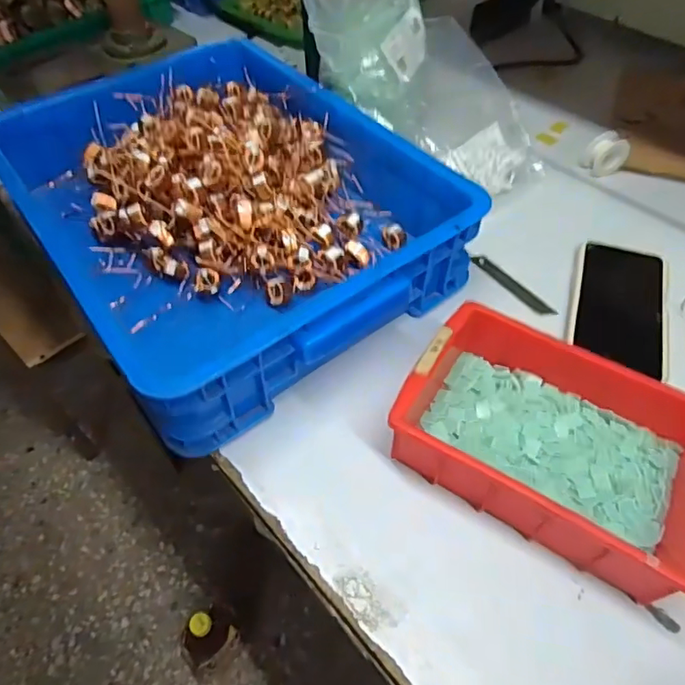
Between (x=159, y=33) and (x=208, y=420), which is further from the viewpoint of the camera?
(x=159, y=33)

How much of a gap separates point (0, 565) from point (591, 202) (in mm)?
1201

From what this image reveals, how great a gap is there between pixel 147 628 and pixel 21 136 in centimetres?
86.3

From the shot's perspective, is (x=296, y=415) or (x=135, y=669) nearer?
(x=296, y=415)

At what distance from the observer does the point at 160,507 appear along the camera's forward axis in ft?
3.54

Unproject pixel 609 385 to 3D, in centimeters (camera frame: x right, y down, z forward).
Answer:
(19.9, 3.2, 39.9)

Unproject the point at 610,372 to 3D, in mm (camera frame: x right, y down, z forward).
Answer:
(197, 22, 394)

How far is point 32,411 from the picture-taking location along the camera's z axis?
3.990 ft

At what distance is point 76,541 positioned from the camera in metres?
1.05

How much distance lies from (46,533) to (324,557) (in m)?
0.95

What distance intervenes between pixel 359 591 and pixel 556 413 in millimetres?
199

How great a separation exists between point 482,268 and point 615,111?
15.00 inches

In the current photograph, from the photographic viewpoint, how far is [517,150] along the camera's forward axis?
583mm

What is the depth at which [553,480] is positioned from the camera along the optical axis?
0.39 metres

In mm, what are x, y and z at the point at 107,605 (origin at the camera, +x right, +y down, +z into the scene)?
(-448, 500, 982)

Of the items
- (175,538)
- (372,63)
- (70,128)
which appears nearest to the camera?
(372,63)

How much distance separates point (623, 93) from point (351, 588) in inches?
29.23

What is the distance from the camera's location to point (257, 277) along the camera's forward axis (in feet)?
1.58

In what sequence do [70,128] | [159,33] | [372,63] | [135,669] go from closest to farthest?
1. [372,63]
2. [70,128]
3. [159,33]
4. [135,669]

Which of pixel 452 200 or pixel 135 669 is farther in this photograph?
pixel 135 669

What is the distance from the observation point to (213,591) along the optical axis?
1004 mm

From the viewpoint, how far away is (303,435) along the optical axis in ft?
1.38

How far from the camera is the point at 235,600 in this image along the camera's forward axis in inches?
38.65
